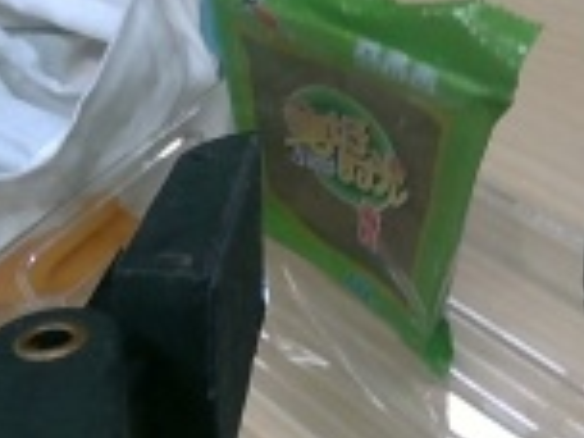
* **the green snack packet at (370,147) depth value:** 26.9cm
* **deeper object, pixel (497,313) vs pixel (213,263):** pixel (497,313)
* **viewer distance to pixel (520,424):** 31.0cm
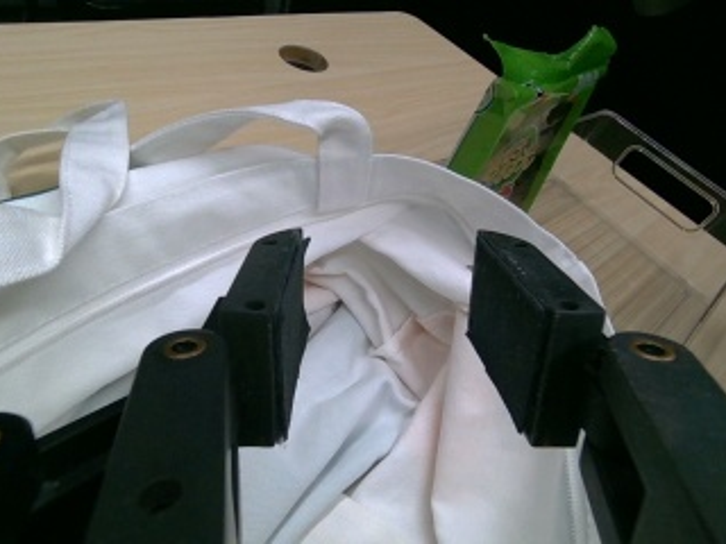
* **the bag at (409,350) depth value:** 26.2cm
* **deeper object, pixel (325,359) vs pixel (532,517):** pixel (325,359)
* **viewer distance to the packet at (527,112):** 24.6cm
